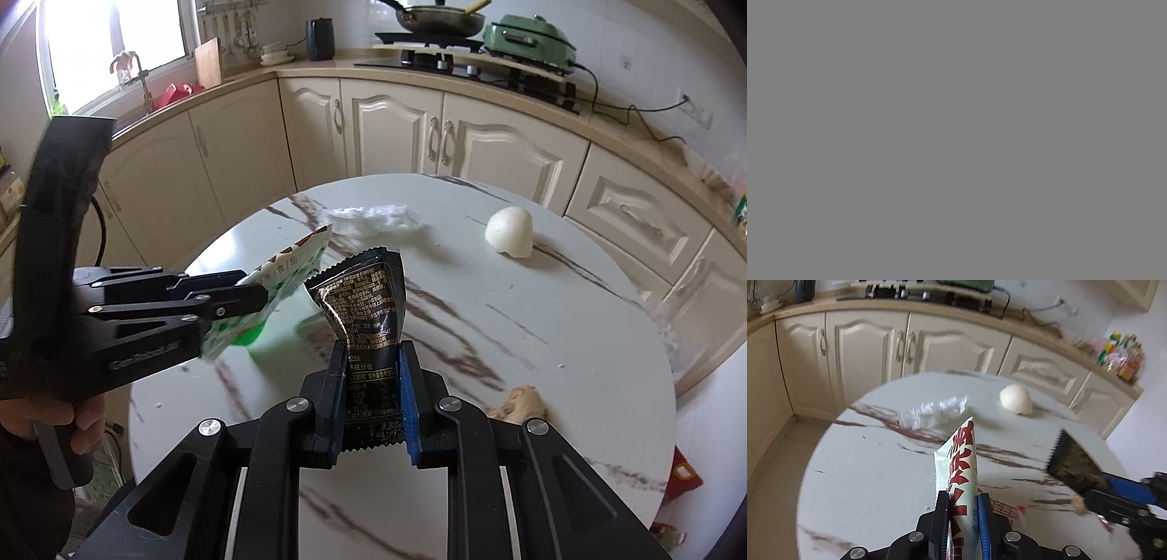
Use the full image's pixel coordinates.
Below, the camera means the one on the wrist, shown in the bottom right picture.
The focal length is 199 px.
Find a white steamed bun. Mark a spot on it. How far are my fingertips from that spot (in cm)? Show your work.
Where the fingertips would meet: at (962, 500), depth ~ 13.1 cm
White steamed bun: at (1016, 399), depth ~ 32.8 cm
Ahead = object depth - fingertip depth = 32.8 - 13.1 = 19.7 cm
Right of the fingertips ~ 9.3 cm
Down from the fingertips ~ -11.8 cm
Distance = sqrt(ahead**2 + right**2 + down**2) = sqrt(19.7**2 + 9.3**2 + (-11.8)**2) = 24.8 cm
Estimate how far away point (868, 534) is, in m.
0.159
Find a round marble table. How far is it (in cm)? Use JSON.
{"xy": [861, 480], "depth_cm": 19.3}
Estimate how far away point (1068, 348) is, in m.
0.680
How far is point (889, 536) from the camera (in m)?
0.163
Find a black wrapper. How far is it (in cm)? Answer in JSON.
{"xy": [1073, 461], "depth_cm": 12.9}
